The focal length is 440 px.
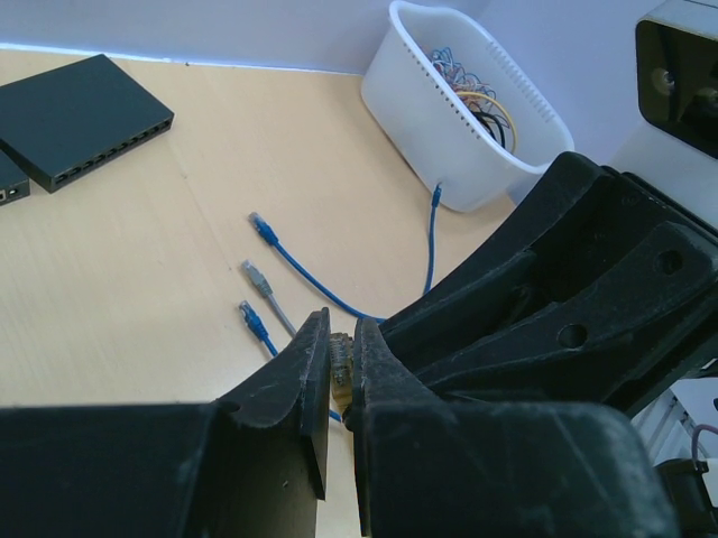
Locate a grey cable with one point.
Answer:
(256, 272)

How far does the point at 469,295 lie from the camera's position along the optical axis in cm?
16.4

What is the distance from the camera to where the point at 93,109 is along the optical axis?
44.0 cm

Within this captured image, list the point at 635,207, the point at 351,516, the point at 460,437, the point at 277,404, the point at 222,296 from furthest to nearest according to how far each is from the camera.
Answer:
the point at 222,296 → the point at 351,516 → the point at 635,207 → the point at 277,404 → the point at 460,437

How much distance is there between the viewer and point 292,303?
18.74 inches

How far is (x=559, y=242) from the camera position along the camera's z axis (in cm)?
16.2

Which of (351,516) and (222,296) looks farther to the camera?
(222,296)

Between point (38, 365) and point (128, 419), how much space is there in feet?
1.245

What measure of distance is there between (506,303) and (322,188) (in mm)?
449

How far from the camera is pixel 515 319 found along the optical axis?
0.176 meters

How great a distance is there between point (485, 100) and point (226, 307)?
578 millimetres

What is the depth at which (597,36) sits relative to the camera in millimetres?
709

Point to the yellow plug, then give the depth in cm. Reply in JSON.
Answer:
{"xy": [340, 370], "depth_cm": 13.7}

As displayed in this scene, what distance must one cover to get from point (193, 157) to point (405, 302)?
309 millimetres

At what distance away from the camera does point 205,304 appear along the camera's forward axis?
0.424m

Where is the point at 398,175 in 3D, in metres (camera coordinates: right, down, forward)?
(0.058, -0.158, 0.696)

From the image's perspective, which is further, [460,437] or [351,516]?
[351,516]

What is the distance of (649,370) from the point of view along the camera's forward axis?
0.457 ft

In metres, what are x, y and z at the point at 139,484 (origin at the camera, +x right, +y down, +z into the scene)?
(-0.015, 0.014, 0.030)
